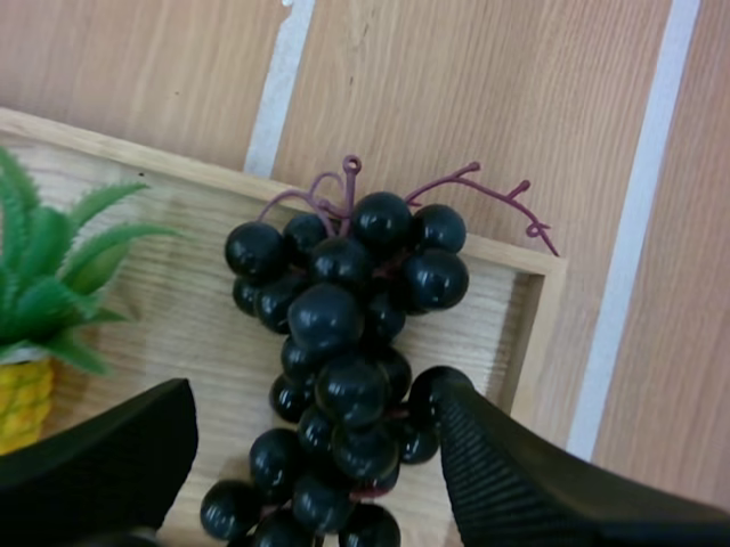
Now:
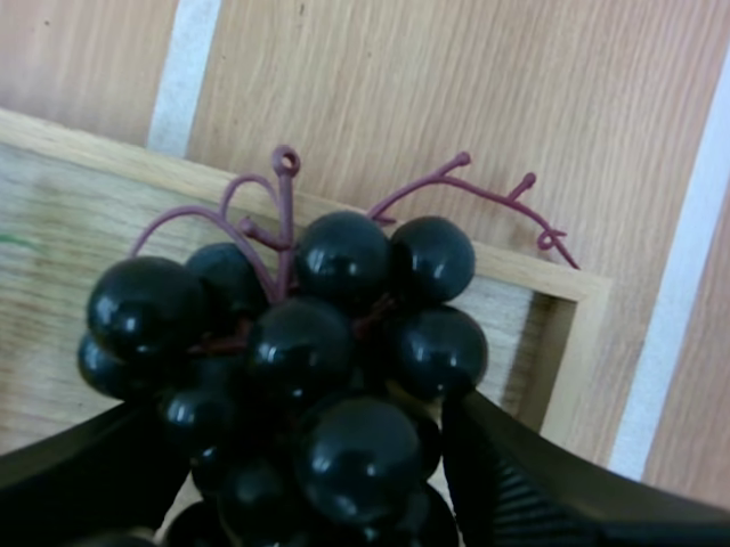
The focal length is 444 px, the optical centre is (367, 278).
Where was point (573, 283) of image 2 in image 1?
[541, 262]
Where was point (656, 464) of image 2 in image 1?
[613, 403]
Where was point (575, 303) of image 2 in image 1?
[543, 276]
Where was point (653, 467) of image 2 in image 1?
[610, 405]
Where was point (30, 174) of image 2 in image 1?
[167, 195]
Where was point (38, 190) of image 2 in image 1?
[172, 205]
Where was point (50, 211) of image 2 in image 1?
[180, 219]
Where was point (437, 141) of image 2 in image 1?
[446, 169]
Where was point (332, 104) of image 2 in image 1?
[373, 144]
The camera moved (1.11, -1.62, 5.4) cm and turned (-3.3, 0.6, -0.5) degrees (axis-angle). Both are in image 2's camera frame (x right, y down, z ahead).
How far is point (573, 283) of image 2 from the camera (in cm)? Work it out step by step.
Match in image 1: (541, 262)
Lens distortion: small
Without the rotation = (541, 262) rotated by (3.3, -0.6, 0.5) degrees = (537, 238)
Disparity in y = 238 - 283 = -45 px
Pixels from centre = 238 - 278 = -40 px
Depth = (focal length * move down - pixels from centre * move ahead) / disparity = (444 * (-1.62) - (-40) * 5.4) / (-45) = (-719.28 - (-216)) / (-45) = -503.28 / (-45) = 11.2 cm
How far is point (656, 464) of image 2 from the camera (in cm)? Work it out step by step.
Match in image 1: (613, 403)
Lens distortion: small
Without the rotation = (613, 403) rotated by (3.3, -0.6, 0.5) degrees = (603, 377)
Disparity in y = 377 - 464 = -87 px
Pixels from centre = 377 - 278 = 99 px
Depth = (focal length * move down - pixels from centre * move ahead) / disparity = (444 * (-1.62) - 99 * 5.4) / (-87) = (-719.28 - 534.6) / (-87) = -1253.88 / (-87) = 14.4 cm
